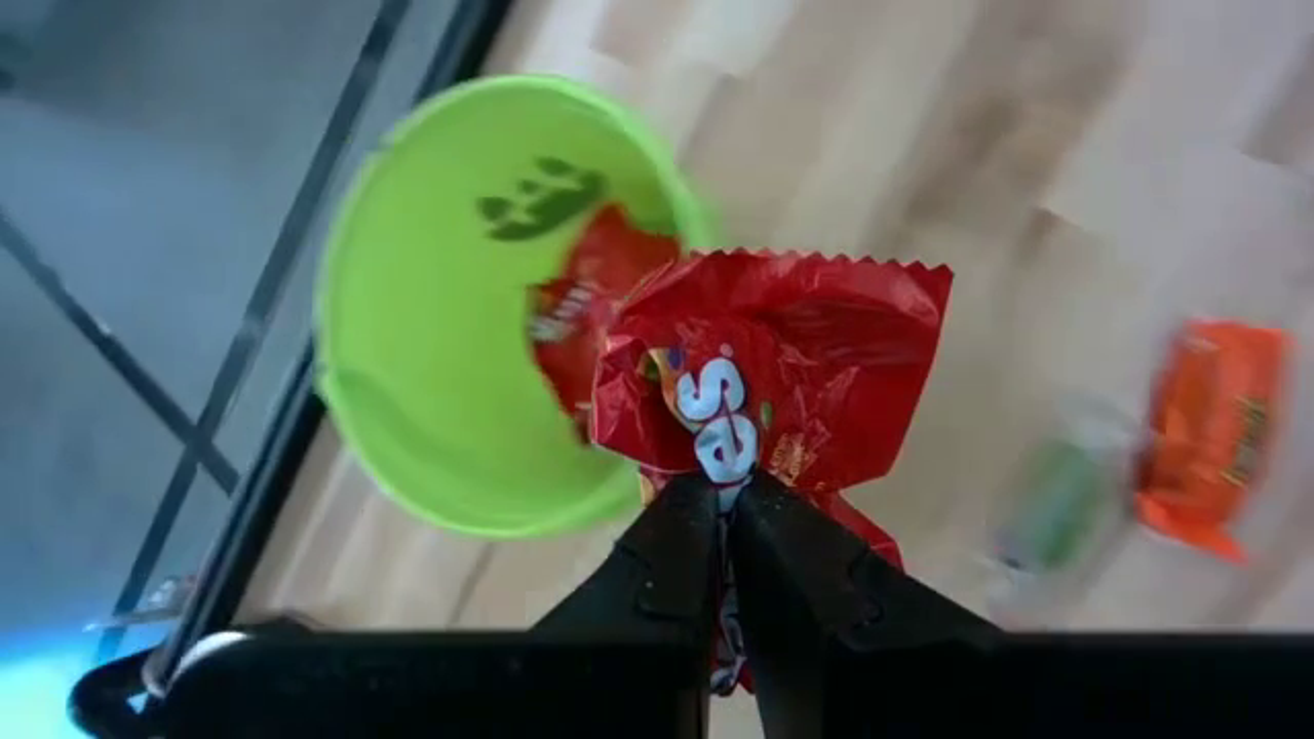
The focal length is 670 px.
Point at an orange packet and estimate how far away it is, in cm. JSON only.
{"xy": [1220, 397], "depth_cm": 21.6}
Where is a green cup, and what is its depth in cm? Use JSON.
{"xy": [495, 173], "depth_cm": 25.6}
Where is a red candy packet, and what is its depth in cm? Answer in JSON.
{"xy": [787, 339], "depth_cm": 11.2}
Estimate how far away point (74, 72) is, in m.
1.934
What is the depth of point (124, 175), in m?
1.846
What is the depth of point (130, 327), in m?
1.834
